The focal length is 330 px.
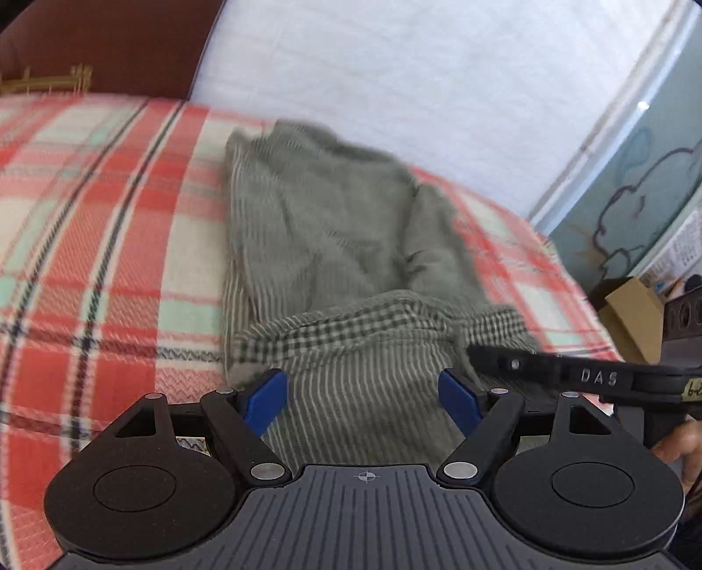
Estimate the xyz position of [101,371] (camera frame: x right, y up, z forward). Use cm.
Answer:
(-13.1, -3.7, 12.2)

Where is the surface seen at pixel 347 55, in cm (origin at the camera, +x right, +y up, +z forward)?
(-2.4, 35.7, 38.9)

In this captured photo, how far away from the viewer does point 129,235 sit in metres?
0.183

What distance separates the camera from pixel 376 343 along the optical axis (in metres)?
0.182

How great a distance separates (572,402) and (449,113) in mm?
561

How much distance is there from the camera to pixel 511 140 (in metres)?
0.575

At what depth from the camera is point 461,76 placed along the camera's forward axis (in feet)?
1.475

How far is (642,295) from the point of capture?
77.2cm

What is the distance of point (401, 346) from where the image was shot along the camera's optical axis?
0.186 m

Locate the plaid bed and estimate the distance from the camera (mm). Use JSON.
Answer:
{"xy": [88, 246], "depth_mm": 159}

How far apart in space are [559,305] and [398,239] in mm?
314

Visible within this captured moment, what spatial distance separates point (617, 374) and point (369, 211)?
264 mm

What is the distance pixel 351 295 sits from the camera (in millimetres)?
209

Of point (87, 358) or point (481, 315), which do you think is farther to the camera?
point (481, 315)

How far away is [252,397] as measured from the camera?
10.2cm

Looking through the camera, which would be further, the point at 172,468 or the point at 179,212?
the point at 179,212

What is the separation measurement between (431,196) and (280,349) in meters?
0.253

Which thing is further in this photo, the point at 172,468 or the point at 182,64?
the point at 182,64
